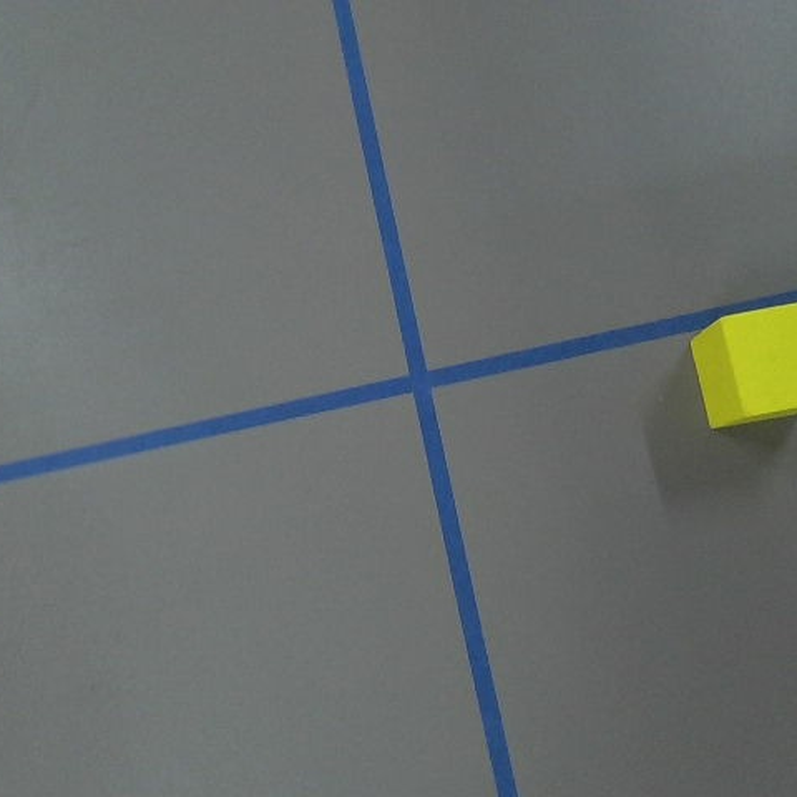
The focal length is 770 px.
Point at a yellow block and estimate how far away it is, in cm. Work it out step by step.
Position in the image: (769, 364)
Edges: (755, 310), (779, 415)
Apparent size = sqrt((779 - 755)^2 + (415 - 310)^2) = 108 px
Real size: about 5.2 cm
Depth = focal length * real size / apparent size = 770 * 5.2 / 108 = 37.1 cm
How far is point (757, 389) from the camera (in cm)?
36.5
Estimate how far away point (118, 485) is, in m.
0.435
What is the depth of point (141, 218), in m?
0.456
